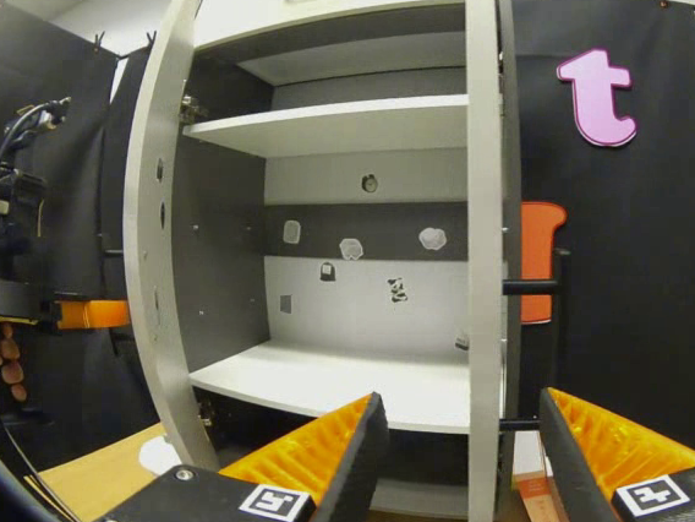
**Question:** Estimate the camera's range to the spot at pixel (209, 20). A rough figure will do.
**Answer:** 0.56 m

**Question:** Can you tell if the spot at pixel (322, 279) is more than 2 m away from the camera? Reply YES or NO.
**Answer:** NO

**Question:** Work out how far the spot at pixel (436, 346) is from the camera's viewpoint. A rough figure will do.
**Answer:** 0.78 m

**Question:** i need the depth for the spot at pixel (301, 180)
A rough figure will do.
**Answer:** 0.84 m

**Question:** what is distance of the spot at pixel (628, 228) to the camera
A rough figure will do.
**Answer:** 0.75 m

